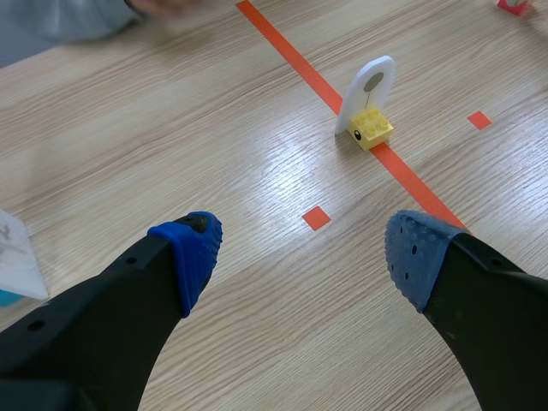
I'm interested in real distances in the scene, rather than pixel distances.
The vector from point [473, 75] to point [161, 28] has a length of 38.3 centimetres.
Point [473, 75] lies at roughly 37.6 centimetres from the camera.
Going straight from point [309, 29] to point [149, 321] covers 42.1 centimetres.
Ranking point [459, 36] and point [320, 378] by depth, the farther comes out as point [459, 36].
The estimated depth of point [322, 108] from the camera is 36.7 centimetres.
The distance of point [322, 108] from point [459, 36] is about 19.9 centimetres.
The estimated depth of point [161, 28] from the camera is 42.9 centimetres.
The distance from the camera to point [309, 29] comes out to 41.6 centimetres.
